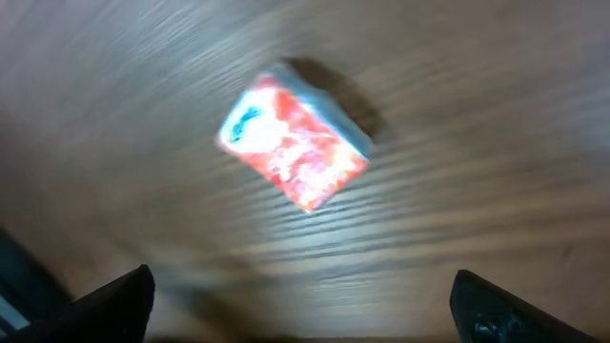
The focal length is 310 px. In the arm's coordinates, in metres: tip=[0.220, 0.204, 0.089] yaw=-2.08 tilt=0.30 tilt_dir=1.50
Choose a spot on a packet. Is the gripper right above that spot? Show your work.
Packet: pixel (294, 143)
Spot straight below the gripper: (341, 171)
Offset right in the image ≈ -0.025 m
Offset up in the image ≈ 0.011 m
Image right, in the arm's axes = (cos(yaw), sin(yaw)) = (cos(-2.08), sin(-2.08)) = (-0.487, -0.873)
Image up, in the arm's axes = (-sin(yaw), cos(yaw)) = (0.873, -0.487)
Move = offset right * image right + offset up * image up = -0.025 * (-0.487, -0.873) + 0.011 * (0.873, -0.487) = (0.022, 0.016) m
Target = tip + move = (0.220, 0.204) + (0.022, 0.016) = (0.242, 0.220) m
Distance to move = sqrt(0.022^2 + 0.016^2) = 0.027 m
Lined up (within 0.02 m)? 0.027 >= 0.02, so no
